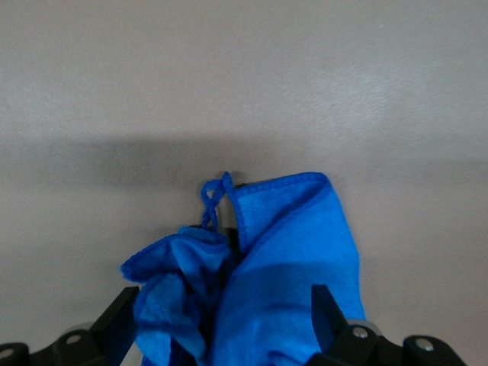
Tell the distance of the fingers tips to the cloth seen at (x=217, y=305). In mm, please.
9 millimetres.
